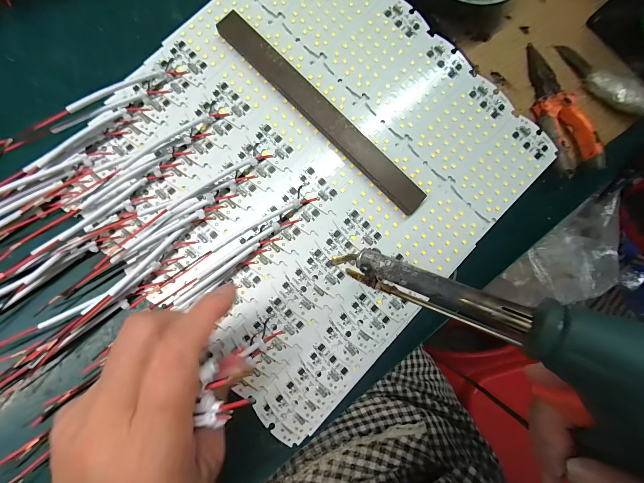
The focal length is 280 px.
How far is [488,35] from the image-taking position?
30.3 centimetres

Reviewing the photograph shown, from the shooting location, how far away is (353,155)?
21.9cm

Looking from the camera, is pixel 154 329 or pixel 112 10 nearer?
pixel 154 329

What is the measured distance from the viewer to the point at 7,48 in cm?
24.2

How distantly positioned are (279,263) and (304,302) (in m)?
0.037

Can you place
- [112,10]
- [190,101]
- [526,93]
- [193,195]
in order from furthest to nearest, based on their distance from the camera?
[526,93] > [112,10] > [190,101] > [193,195]

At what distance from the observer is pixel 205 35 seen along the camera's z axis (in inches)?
9.11

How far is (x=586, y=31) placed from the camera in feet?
1.048

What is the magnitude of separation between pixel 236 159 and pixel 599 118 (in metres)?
0.379

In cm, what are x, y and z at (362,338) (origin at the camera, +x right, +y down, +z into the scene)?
(3.2, 7.7, 22.1)

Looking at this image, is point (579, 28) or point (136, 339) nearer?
point (136, 339)

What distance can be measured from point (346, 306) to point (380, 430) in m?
0.162

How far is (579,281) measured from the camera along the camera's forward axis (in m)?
0.464

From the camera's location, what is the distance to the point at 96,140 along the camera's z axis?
222 millimetres

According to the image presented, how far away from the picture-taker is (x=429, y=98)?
232mm

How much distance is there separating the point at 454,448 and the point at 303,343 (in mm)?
219

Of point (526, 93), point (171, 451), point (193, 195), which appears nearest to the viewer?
point (171, 451)

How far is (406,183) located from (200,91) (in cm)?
18.4

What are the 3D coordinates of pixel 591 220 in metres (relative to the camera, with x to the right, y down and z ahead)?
(0.464, -0.037, 0.479)

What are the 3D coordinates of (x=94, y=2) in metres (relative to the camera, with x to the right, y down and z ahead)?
(-0.211, -0.221, 0.258)

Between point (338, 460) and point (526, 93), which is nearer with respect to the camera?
point (338, 460)

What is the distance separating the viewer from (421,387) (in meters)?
0.336

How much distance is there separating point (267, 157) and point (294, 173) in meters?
0.026
